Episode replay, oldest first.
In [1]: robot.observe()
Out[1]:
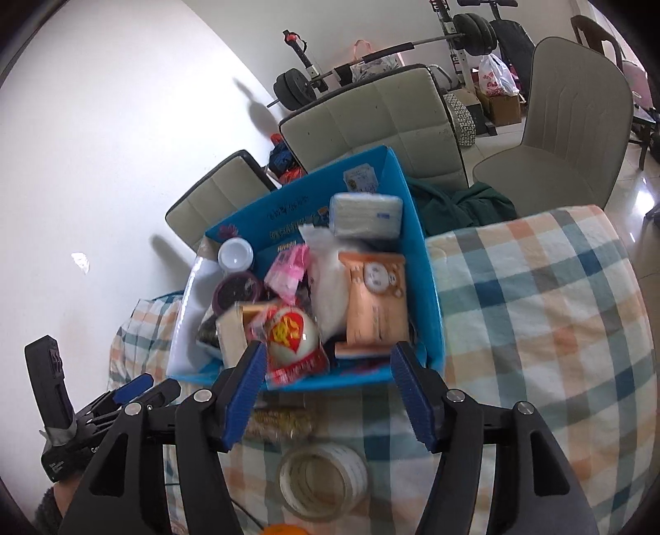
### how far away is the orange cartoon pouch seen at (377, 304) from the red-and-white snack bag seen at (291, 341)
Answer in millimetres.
75 millimeters.

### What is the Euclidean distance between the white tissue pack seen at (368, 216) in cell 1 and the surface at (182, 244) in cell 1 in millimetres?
932 millimeters.

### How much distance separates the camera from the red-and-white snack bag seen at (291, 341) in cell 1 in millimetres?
200 millimeters.

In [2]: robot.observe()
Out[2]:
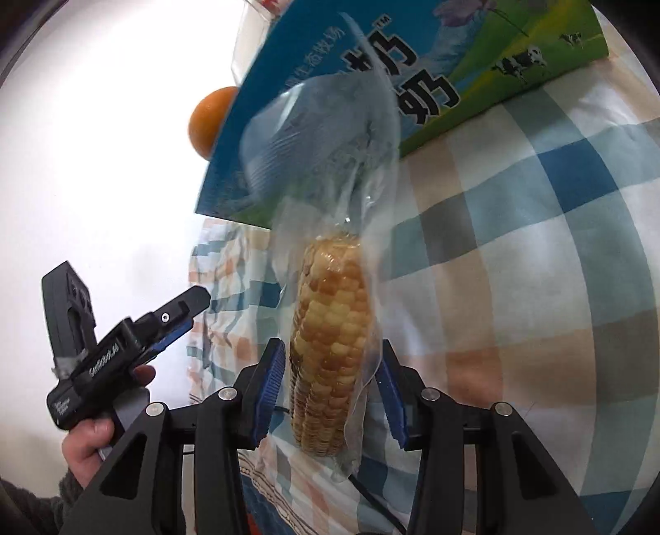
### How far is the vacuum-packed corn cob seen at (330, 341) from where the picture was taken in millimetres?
104 millimeters.

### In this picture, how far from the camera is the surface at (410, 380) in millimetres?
87 millimeters.

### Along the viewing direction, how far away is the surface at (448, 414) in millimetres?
67 millimeters.

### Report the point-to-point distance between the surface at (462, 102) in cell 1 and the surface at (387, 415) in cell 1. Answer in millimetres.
1733 millimeters.

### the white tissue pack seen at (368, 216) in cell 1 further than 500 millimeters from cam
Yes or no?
No.

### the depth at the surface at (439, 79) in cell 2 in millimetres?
85 millimeters.

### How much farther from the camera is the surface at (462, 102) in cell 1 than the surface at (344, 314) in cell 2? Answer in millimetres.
1044 millimeters.

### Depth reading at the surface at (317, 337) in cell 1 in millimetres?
209 millimeters.

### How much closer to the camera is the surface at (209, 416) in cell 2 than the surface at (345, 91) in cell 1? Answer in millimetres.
396 millimeters.

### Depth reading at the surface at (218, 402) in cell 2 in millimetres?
73 millimeters.

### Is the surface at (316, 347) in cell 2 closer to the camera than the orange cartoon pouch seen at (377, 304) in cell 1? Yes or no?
Yes.

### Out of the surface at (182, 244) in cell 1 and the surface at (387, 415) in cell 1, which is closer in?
The surface at (387, 415) in cell 1.

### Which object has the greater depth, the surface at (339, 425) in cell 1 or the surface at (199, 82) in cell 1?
The surface at (199, 82) in cell 1.

